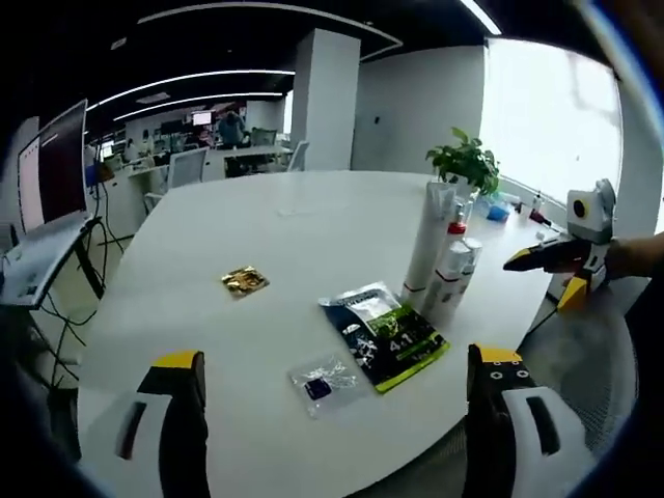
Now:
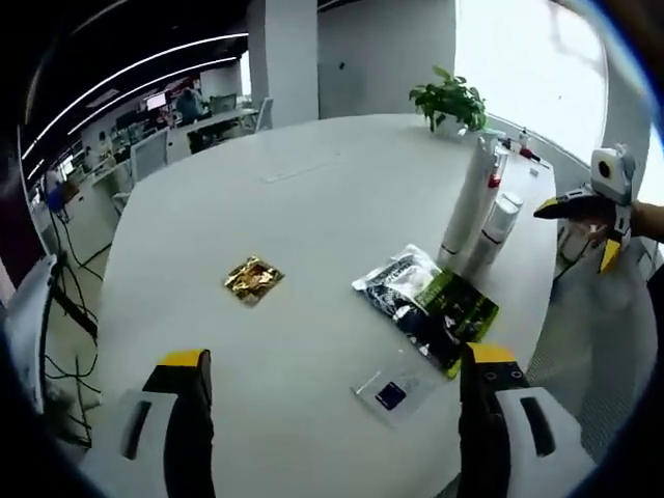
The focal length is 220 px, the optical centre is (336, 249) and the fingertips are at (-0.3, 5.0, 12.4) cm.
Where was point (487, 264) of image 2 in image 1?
[442, 301]
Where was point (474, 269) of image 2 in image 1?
[430, 306]
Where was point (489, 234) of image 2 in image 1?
[441, 273]
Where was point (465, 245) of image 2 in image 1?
[425, 284]
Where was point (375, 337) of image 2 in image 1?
[323, 343]
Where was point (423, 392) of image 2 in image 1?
[352, 395]
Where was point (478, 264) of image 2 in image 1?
[433, 301]
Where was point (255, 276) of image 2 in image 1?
[247, 280]
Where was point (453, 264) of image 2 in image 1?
[413, 301]
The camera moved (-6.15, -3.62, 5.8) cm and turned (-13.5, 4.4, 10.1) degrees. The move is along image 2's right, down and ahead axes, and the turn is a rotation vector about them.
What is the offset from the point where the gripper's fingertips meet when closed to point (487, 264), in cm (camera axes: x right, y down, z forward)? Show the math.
Match in image 1: (442, 301)
Lens distortion: too large to triangulate
Depth by eye ≈ 21.9 cm
Right of the camera ≈ 18.2 cm
Down from the camera ≈ 1.8 cm
From the fingertips = (right, down, depth) - fingertips = (18.2, 1.8, 21.9) - (-0.3, 5.0, 12.4) = (18.5, -3.2, 9.5) cm
If I closed now, would that point be between the fingertips? no
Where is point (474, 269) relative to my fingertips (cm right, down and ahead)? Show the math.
Match in image 1: (430, 306)
Lens distortion: too large to triangulate
Depth by eye ≈ 23.4 cm
Right of the camera ≈ 17.3 cm
Down from the camera ≈ 2.5 cm
From the fingertips = (right, down, depth) - fingertips = (17.3, 2.5, 23.4) - (-0.3, 5.0, 12.4) = (17.6, -2.5, 11.0) cm
If I closed now, would that point be between the fingertips? no
